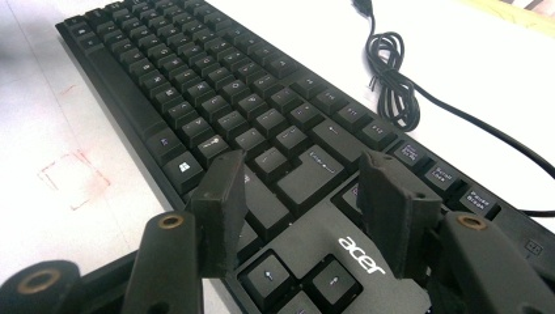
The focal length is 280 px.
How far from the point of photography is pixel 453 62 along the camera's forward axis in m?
0.25

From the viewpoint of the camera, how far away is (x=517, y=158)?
0.18 metres

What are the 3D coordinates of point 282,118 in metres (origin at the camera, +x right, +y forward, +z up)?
(0.003, 0.169, 0.023)

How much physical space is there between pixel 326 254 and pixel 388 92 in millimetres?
138

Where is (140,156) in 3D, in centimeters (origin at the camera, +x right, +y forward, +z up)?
(-7.9, 16.5, 0.1)

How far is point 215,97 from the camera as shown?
18.3 cm

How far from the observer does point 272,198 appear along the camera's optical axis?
0.14 m

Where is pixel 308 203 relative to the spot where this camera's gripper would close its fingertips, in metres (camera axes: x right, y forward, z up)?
(0.006, 0.025, -0.014)

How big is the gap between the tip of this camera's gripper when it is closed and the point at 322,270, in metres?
0.04

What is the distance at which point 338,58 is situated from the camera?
246 mm

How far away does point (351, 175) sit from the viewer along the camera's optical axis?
148mm

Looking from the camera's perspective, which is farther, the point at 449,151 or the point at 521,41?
the point at 521,41

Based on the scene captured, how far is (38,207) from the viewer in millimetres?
158

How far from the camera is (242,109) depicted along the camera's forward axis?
0.18 meters

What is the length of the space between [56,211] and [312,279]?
0.14 m

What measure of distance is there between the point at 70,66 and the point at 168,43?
91 millimetres

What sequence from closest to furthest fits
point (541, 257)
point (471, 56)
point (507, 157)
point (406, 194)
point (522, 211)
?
point (406, 194)
point (541, 257)
point (522, 211)
point (507, 157)
point (471, 56)

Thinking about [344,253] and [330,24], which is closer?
[344,253]

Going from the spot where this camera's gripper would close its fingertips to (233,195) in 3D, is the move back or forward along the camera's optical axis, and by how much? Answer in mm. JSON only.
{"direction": "back", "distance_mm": 29}

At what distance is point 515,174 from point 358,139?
10.1cm

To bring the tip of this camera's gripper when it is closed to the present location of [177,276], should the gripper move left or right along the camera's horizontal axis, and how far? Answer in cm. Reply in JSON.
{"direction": "left", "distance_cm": 2.8}

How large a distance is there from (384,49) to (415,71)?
0.108 ft

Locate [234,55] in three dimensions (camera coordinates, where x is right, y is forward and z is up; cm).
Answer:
(-3.1, 21.4, 7.7)

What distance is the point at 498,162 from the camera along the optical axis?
178 millimetres

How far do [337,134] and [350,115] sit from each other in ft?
0.06

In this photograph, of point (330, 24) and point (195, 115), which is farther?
point (330, 24)

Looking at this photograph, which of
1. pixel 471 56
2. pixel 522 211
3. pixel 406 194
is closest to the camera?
pixel 406 194
